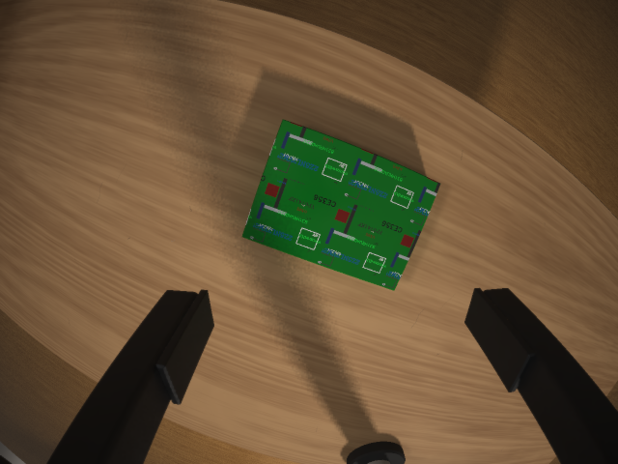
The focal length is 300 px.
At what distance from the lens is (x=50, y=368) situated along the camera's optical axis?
122.7 centimetres

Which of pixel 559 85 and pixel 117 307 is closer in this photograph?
pixel 117 307

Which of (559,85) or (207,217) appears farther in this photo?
(559,85)

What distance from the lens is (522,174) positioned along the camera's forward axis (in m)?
0.27

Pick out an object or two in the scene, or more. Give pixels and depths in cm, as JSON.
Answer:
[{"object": "box", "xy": [339, 206], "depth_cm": 24.8}]

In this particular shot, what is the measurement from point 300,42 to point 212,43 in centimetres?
8.7

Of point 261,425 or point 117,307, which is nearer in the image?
point 117,307

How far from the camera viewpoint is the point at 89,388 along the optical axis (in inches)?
48.62

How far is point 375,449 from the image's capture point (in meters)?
0.34

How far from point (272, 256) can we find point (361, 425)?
0.27 m

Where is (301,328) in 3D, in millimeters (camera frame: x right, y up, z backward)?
(-8, -103, -310)

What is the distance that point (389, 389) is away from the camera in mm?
331

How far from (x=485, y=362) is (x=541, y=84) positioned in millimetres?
1187

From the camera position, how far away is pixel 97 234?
11.44 inches

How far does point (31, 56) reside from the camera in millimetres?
235

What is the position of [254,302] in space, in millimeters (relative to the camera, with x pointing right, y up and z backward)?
(-57, -73, -304)

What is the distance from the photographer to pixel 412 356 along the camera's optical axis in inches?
12.55

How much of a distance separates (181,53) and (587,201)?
517mm
